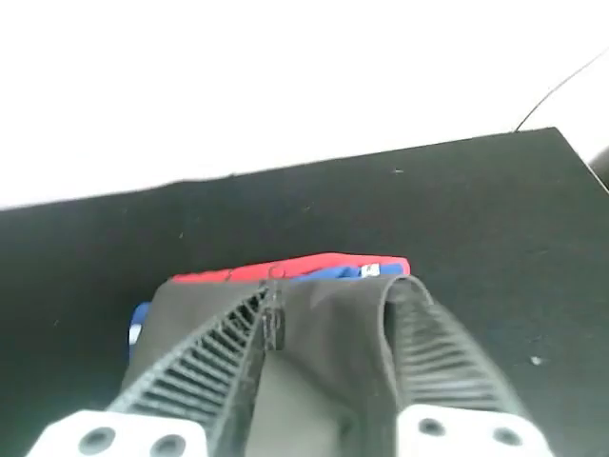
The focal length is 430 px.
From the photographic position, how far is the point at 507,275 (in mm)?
355

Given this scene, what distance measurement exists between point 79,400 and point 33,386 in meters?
0.033

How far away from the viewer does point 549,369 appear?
317 millimetres

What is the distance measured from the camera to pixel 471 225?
14.85 inches

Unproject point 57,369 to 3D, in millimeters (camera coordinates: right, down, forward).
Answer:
(-164, 101, 295)

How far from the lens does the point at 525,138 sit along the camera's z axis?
0.438 m

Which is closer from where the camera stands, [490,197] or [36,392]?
[36,392]

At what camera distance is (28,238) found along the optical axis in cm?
34.4

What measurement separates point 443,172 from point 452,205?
0.120 ft

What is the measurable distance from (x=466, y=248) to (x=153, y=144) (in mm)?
283

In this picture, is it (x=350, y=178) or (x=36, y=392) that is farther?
(x=350, y=178)

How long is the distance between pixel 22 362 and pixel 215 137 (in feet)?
0.742

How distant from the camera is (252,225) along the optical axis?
0.363m

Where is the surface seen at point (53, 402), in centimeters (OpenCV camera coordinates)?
(-16.2, 11.9, 28.6)

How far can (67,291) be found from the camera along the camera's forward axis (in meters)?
0.323

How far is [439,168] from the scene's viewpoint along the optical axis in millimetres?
410
